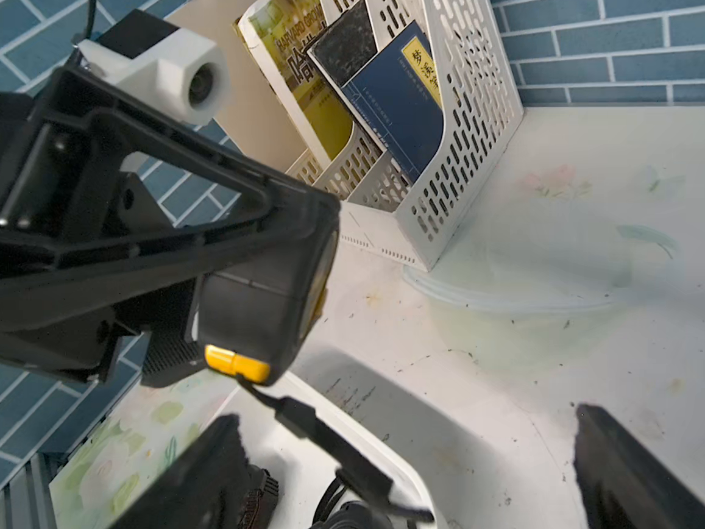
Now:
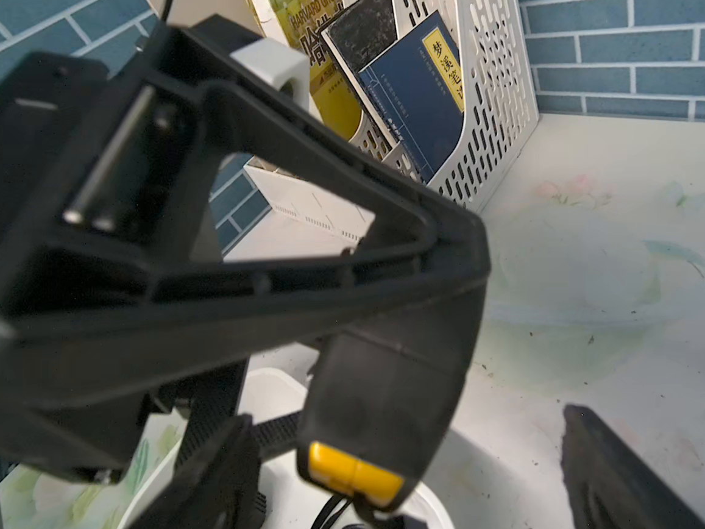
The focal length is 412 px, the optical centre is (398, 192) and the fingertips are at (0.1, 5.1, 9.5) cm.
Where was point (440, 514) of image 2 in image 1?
[417, 482]
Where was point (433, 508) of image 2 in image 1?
[409, 477]
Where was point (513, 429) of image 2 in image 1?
[495, 410]
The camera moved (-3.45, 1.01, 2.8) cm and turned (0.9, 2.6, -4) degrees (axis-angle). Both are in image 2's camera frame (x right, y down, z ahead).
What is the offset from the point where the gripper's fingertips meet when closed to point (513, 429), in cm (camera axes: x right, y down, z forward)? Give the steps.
Match in image 1: (495, 410)
Lens distortion: small
Without the rotation = (495, 410) rotated by (-0.9, -2.6, 4) degrees = (461, 422)
Shift in x = 461 - 513 = -52 px
Pixels from centre = 461 - 398 = 63 px
Depth = (focal length * move right - pixels from centre * move ahead) / shift = (412 * (-3.45) - 63 * 2.8) / (-52) = (-1421.4 - 176.4) / (-52) = -1597.8 / (-52) = 30.7 cm
Right of the camera: about 8.5 cm
Down from the camera: about 16.4 cm
Offset = (right, down, depth) - fingertips = (8.5, 16.4, 30.7) - (0.1, 5.1, 9.5) = (8.4, 11.3, 21.2) cm
Between the fingers? no
